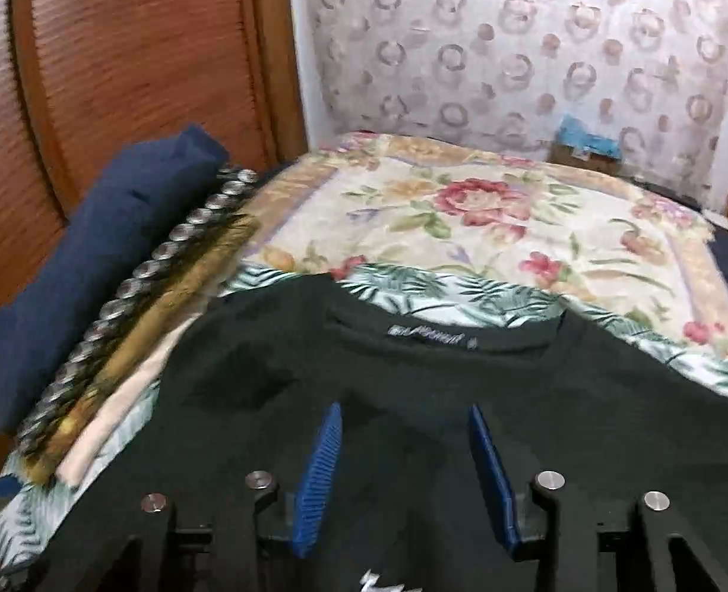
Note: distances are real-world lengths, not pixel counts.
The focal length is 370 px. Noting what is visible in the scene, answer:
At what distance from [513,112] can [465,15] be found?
1.831ft

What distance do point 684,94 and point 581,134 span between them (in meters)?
0.60

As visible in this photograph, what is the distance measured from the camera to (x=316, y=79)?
1.99 meters

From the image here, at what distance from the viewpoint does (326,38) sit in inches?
70.27

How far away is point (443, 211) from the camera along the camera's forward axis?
2.647 feet

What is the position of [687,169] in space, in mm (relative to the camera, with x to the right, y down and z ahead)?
(1502, -647, 1202)

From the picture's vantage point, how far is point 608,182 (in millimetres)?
929

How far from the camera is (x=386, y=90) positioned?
72.43 inches

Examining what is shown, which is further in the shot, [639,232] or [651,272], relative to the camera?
[639,232]

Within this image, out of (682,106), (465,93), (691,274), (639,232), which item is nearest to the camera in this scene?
(691,274)

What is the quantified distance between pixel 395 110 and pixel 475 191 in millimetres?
1264

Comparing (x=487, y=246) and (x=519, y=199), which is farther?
(x=519, y=199)

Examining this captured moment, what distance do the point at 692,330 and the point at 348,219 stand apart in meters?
0.72

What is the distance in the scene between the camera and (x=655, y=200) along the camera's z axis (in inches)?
33.84

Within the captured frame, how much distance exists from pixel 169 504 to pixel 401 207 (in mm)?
811

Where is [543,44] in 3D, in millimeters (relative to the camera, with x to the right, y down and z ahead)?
(784, -1197, 1307)

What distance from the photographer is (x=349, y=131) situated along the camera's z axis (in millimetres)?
2106

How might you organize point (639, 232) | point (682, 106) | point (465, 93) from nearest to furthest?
point (639, 232), point (682, 106), point (465, 93)

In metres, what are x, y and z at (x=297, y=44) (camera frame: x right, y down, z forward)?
(-0.414, -1.429, 1.768)

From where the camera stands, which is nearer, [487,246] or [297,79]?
[487,246]

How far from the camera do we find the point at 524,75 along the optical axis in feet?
4.75

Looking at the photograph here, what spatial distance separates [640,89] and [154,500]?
6.432 ft

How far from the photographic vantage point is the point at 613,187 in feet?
2.98
